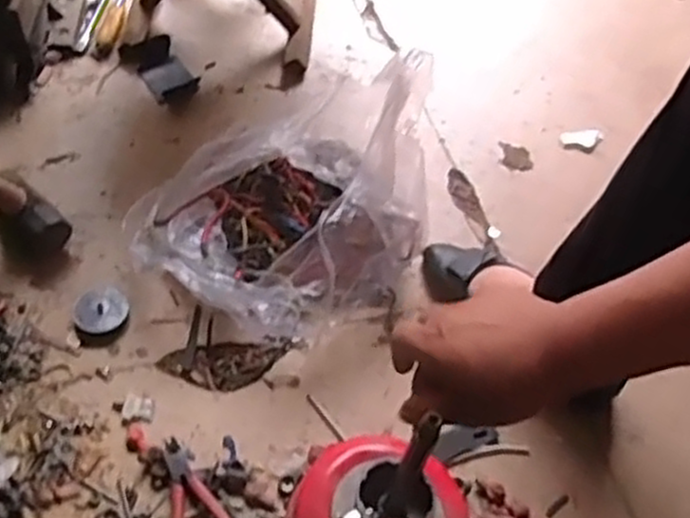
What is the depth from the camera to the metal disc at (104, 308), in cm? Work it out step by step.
Edges: (73, 310), (129, 310)
Real size across the view: about 5.9 cm
Size in pixels = 129 - 73 = 56 px
Focal length: about 760 px
Distance from the camera = focal length * real size / size in pixels = 760 * 5.9 / 56 = 80.1 cm
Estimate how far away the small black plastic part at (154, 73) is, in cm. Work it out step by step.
Edges: (138, 41), (182, 102)
Real size across the view: about 10.2 cm
Size in pixels = sqrt((182 - 138)^2 + (102 - 41)^2) = 75 px
Distance from the camera = focal length * real size / size in pixels = 760 * 10.2 / 75 = 103.4 cm
